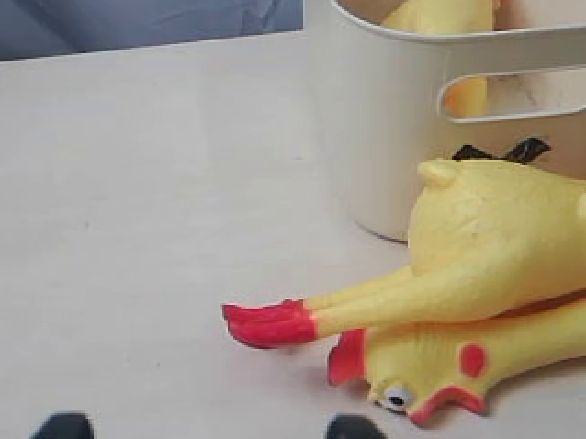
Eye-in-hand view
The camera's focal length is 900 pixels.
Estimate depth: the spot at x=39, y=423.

44.2 centimetres.

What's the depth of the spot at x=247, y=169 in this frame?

59.7 centimetres.

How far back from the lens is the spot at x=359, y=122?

49.4 centimetres.

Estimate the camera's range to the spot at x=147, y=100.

66.3 centimetres.

